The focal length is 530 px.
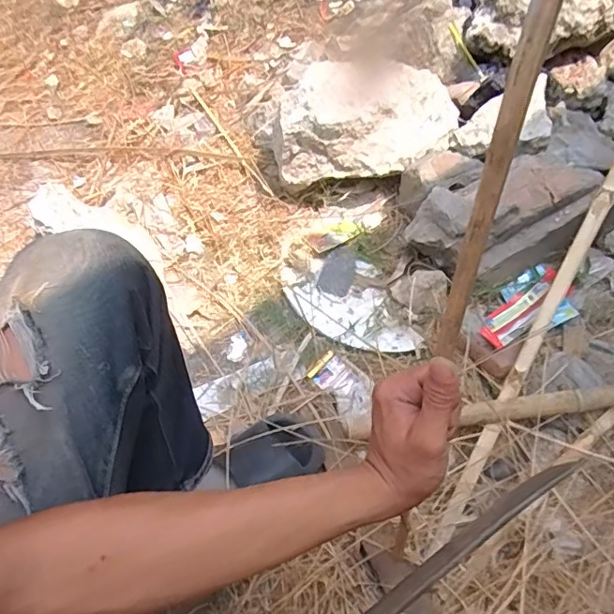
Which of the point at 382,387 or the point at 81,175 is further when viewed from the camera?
the point at 81,175

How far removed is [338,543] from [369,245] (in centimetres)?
54.3

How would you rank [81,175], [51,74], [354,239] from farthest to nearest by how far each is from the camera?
[51,74], [81,175], [354,239]

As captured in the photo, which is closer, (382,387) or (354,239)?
(382,387)

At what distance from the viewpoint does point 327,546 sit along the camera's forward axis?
0.715 meters

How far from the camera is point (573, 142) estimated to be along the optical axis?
1.052 metres

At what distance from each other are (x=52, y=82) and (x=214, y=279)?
0.774 meters

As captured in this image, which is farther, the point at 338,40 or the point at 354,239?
the point at 338,40

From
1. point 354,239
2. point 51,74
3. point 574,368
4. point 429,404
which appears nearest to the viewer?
point 429,404

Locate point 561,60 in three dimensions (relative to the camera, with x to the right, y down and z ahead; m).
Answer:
(0.523, -0.509, 1.124)

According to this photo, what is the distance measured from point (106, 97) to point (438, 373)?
1.229 metres

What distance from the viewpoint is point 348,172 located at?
100.5cm

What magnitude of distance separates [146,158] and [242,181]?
0.753 ft

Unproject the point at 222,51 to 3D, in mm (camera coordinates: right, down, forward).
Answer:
(-222, -669, 1368)

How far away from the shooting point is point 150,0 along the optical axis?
1.484 metres

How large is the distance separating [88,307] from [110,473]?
0.439 ft

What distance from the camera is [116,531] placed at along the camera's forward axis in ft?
1.149

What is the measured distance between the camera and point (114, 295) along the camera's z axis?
39.6 centimetres

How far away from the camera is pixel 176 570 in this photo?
1.171ft

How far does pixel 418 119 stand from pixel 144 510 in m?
0.907

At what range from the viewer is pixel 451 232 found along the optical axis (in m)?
0.882

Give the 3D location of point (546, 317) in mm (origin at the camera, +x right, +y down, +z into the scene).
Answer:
(373, 16, 847)

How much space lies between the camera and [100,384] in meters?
0.395
